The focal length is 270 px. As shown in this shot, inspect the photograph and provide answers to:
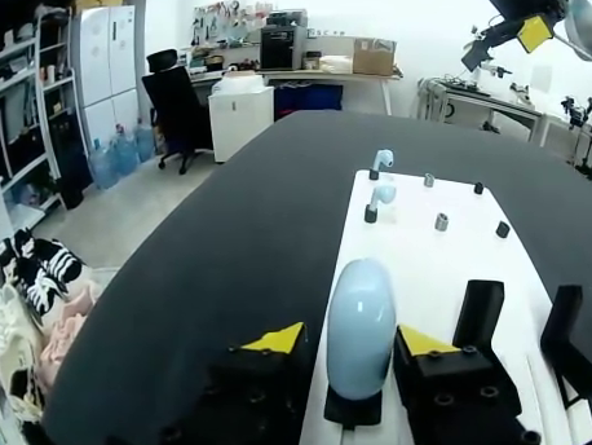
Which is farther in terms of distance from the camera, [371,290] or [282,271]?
[282,271]

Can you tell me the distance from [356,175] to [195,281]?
0.211 m

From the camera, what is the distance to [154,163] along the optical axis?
2.582 meters

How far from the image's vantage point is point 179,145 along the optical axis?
2367mm

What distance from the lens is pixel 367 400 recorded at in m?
0.083

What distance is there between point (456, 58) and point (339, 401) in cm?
316.1

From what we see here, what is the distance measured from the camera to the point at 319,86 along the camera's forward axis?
2.472 meters

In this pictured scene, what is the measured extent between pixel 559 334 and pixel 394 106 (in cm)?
301.1

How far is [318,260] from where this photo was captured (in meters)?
0.195

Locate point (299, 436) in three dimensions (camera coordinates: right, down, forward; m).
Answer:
(-0.004, 0.092, 0.092)

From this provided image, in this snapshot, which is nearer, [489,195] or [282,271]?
[282,271]

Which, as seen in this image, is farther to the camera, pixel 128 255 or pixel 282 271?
pixel 128 255

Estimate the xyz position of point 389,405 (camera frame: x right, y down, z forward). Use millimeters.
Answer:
(38, 84, 99)

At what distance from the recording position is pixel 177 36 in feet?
9.231

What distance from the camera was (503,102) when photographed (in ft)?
5.143

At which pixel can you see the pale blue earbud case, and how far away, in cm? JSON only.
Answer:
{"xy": [361, 326], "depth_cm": 8.0}

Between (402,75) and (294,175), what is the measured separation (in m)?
2.576

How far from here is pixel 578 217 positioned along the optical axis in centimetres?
21.5
